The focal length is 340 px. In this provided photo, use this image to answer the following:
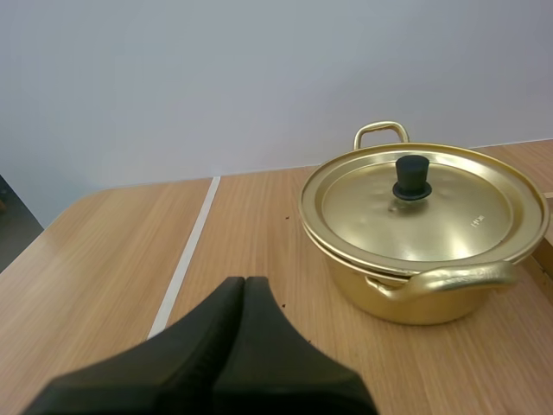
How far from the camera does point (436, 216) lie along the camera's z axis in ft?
0.753

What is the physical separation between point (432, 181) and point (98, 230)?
0.385 m

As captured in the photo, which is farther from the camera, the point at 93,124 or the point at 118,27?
the point at 93,124

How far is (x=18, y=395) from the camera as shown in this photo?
9.74 inches

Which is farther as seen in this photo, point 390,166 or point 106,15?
point 106,15

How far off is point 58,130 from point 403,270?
48.3 centimetres

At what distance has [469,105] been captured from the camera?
1.350ft

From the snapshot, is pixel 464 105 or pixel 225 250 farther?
pixel 464 105

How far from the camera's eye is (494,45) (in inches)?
14.54

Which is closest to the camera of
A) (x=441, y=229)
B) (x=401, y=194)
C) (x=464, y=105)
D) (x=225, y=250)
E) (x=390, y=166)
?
(x=441, y=229)

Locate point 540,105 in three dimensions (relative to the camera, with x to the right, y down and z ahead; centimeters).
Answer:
(31.6, -12.4, 40.7)

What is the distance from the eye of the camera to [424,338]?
0.777 feet

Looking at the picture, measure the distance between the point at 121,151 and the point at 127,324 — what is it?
0.275 metres

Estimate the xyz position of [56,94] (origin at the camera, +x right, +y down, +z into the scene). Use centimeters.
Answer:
(-29.0, -14.4, 42.7)

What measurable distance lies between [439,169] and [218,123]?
0.281m

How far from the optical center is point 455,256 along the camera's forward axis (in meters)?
0.202

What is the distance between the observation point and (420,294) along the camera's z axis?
0.181m

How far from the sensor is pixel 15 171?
1.644 ft

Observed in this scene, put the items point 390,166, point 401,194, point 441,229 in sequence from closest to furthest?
point 441,229
point 401,194
point 390,166

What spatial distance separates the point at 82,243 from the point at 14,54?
0.241 m

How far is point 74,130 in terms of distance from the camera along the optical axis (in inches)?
17.95

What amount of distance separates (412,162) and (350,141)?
218mm

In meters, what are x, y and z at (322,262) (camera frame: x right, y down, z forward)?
(0.037, 0.052, 0.315)
